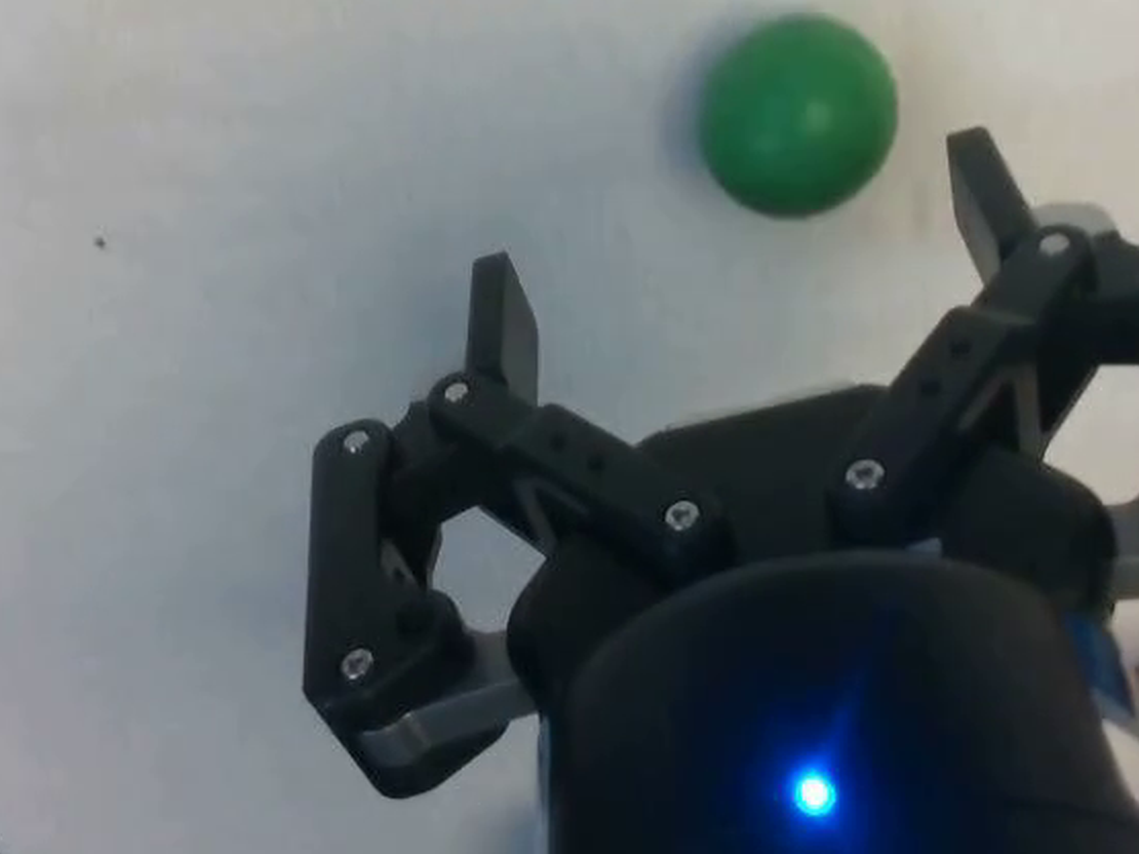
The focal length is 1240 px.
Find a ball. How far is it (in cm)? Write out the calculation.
Position in the image: (797, 111)
Endpoints: (796, 15), (796, 216)
Apparent size = 216 - 15 = 201 px
Actual size ≈ 4.3 cm
Depth = focal length · actual size / apparent size = 1240 · 4.3 / 201 = 26.5 cm
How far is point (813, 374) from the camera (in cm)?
34.9
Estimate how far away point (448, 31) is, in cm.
29.7
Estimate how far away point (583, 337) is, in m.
0.346
